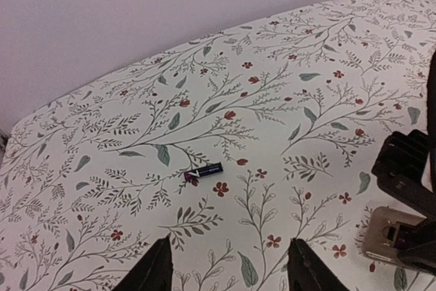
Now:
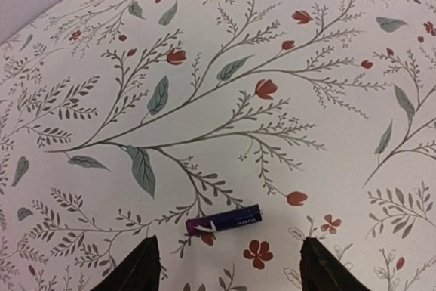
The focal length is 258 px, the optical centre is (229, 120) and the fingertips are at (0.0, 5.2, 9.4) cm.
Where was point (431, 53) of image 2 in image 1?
[334, 87]
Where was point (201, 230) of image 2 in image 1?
[191, 174]
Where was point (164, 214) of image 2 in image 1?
[173, 173]
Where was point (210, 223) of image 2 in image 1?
[196, 171]
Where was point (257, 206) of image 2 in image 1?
[220, 163]
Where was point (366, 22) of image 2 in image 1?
[292, 77]
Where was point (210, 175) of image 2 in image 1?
[198, 154]
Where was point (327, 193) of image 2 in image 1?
[259, 159]
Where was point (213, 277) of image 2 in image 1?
[195, 202]
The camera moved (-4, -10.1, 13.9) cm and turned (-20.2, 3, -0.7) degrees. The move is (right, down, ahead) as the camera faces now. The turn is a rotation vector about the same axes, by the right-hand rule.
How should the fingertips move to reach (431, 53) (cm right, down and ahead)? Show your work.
Same point in image 1: (334, 87)
Lens distortion: too large to triangulate
Depth by eye ≈ 16.7 cm
Right of the camera ≈ 17.1 cm
Down from the camera ≈ -5.7 cm
From the fingertips = (right, down, depth) - fingertips = (17.1, -5.7, 16.7) - (0.0, 5.2, 9.4) = (17.1, -10.9, 7.3) cm
Between the fingers? no
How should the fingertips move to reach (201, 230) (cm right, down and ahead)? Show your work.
Same point in image 1: (191, 174)
Lens distortion: small
Corrected for the turn = (191, 174) rotated by (20.2, -3, 0.7) degrees = (177, 81)
Shift in y = 81 - 230 = -149 px
Pixels from centre = 81 - 120 = -39 px
Depth = (focal length · move down - pixels from centre · move ahead) / shift = (258 · (-10.1) - (-39) · 13.9) / (-149) = (-2605.8 - (-542.1)) / (-149) = -2063.7 / (-149) = 13.9 cm
Right of the camera ≈ -1.6 cm
Down from the camera ≈ 6.3 cm
From the fingertips = (right, down, depth) - fingertips = (-1.6, 6.3, 13.9) - (0.0, 5.2, 9.4) = (-1.6, 1.1, 4.5) cm
Between the fingers? no
